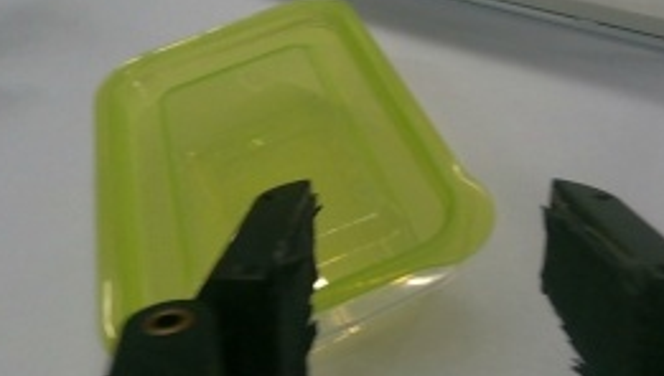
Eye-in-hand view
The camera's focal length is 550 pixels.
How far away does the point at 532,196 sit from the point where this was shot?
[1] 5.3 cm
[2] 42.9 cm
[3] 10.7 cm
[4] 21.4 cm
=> 4
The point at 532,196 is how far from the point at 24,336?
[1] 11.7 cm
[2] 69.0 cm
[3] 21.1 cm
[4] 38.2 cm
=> 3
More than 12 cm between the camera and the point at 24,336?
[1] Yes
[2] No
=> 1
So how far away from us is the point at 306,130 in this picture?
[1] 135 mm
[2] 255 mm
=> 2
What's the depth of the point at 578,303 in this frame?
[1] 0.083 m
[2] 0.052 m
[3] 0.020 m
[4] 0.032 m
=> 1
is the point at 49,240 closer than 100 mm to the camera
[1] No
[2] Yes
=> 1
